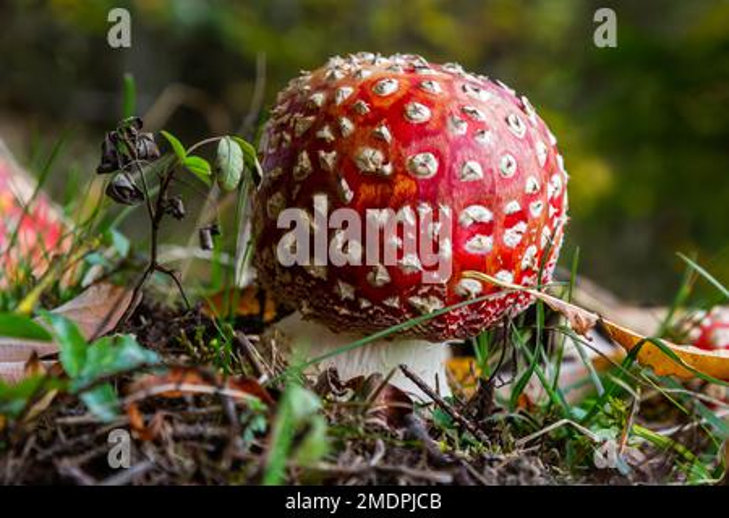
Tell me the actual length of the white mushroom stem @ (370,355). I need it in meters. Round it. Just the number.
0.05
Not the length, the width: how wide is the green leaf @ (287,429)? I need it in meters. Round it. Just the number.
0.01
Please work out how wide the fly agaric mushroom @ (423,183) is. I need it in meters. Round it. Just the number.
0.08
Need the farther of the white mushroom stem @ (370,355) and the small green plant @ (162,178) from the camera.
white mushroom stem
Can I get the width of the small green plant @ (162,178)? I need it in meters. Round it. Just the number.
0.04
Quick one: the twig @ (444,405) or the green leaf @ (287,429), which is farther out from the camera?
twig
